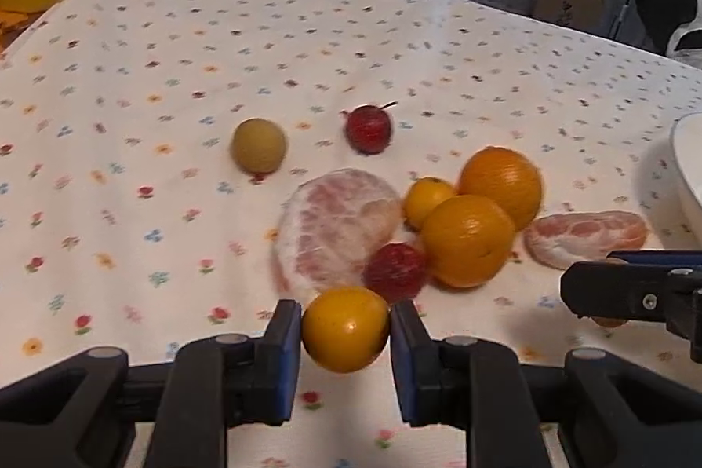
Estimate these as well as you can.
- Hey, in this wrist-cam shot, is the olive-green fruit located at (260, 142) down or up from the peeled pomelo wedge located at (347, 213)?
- up
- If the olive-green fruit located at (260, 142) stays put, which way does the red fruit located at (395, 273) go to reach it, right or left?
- left
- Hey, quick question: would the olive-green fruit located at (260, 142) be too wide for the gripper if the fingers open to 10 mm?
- yes
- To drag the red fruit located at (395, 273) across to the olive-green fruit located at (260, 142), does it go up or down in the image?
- up
